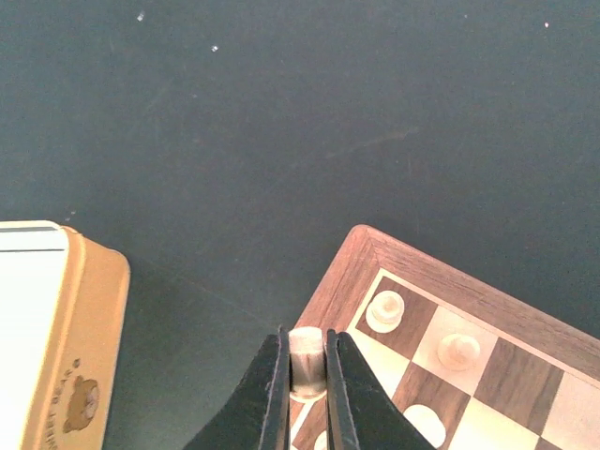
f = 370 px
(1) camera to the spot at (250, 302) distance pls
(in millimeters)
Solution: Depth: 218 millimeters.
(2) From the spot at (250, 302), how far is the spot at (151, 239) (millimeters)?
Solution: 81 millimeters
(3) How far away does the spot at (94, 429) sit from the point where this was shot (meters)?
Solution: It's 0.19 meters away.
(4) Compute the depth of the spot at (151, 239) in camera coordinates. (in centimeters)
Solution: 24 centimeters or so.
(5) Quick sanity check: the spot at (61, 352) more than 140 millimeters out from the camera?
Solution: Yes
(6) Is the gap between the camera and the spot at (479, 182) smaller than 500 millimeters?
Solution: Yes
